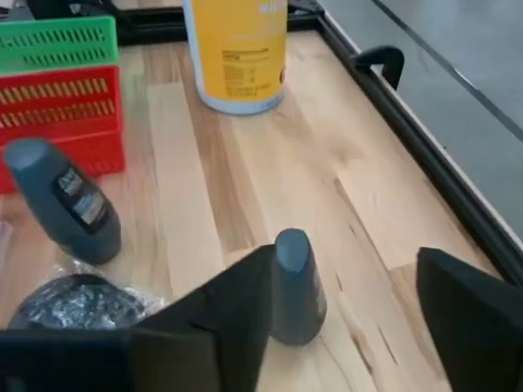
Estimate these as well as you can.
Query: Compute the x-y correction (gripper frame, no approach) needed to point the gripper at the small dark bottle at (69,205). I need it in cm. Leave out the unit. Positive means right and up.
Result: -17.2, -3.1
